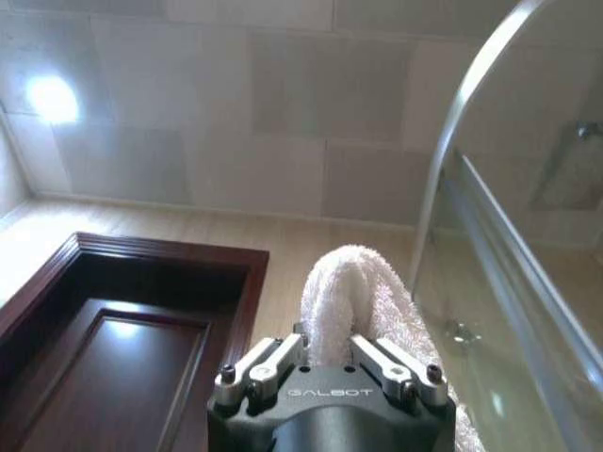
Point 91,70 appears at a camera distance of 1.2 m.
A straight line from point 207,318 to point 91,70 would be 0.9 m long.
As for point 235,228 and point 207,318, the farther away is point 235,228.
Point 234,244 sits 1.3 m from the camera.
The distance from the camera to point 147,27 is 1.2 m.
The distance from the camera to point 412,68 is 1.1 m.
